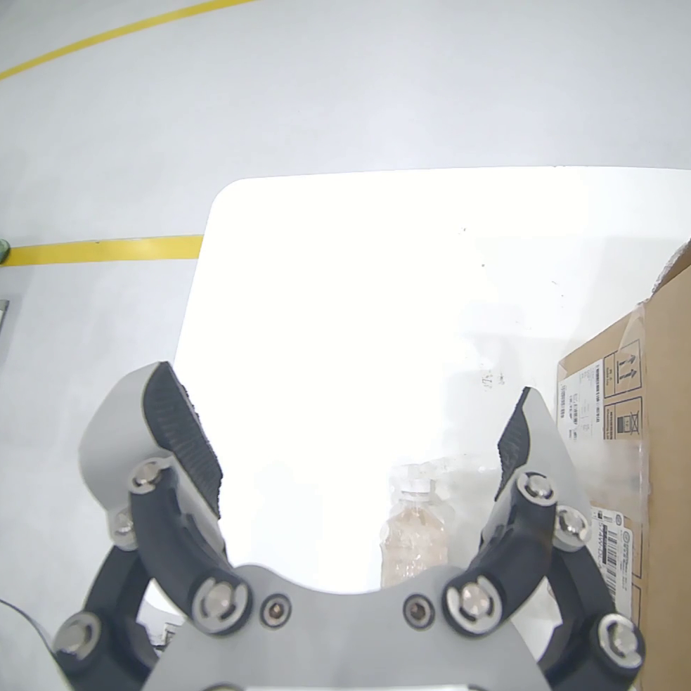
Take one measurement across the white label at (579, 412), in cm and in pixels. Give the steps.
True size: about 5.6 cm
Opposite edges: (579, 371), (580, 439)
Size in the image = sqrt((580 - 579)^2 + (439 - 371)^2) = 68 px
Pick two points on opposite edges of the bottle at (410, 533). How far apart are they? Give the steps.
True size: about 6.3 cm
Opposite edges: (382, 533), (447, 533)
Size in the image = 447 - 382 = 65 px
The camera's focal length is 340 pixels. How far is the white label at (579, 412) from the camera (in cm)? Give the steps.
Distance from the camera = focal length * true size / size in the image = 340 * 5.6 / 68 = 28.0 cm
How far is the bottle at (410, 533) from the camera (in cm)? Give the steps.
Distance from the camera = focal length * true size / size in the image = 340 * 6.3 / 65 = 33.0 cm
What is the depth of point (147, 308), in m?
1.247
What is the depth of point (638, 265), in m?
0.384
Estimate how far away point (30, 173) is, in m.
1.573
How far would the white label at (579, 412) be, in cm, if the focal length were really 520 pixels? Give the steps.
Distance from the camera = focal length * true size / size in the image = 520 * 5.6 / 68 = 42.8 cm
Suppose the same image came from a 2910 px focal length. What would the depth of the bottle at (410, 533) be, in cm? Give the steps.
Distance from the camera = focal length * true size / size in the image = 2910 * 6.3 / 65 = 282.0 cm
